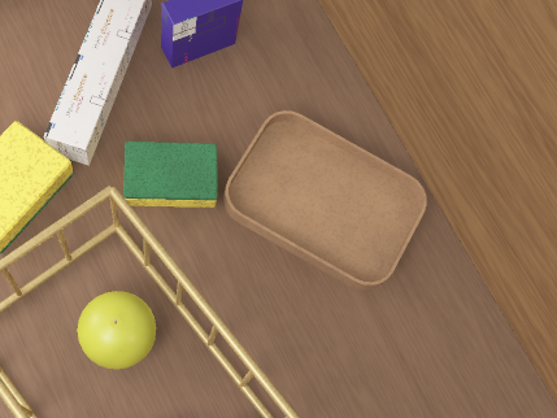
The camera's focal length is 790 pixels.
Query: How far would I have to move to get from the tray at (325, 200) to the sponge at (7, 187) in a straight line? Roughly is fine. Tell me briefly.
Result: About 12 in, straight-line.
Query: depth from camera for the tray at (325, 200)
Roughly is fine. Tell me briefly.
Result: 33 in or so.
Query: Please estimate how far the surface at (243, 291) lies from the box at (200, 22). Roughly is fine. Tell me briefly.
Result: Close to 11 in.
Query: So how far is the surface at (142, 200) from the surface at (79, 59)? Roughly is fine. Tell me briefly.
Result: Just about 6 in.
